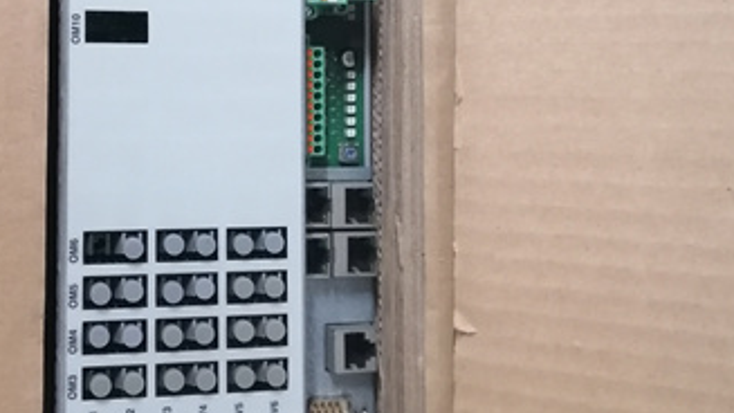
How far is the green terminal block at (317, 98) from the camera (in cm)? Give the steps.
Endpoints: (316, 46), (316, 163)
Physical size ≈ 4.3 cm
Apparent size = 163 - 46 = 117 px
Focal length ≈ 1120 px
Distance = focal length * physical size / apparent size = 1120 * 4.3 / 117 = 41.2 cm
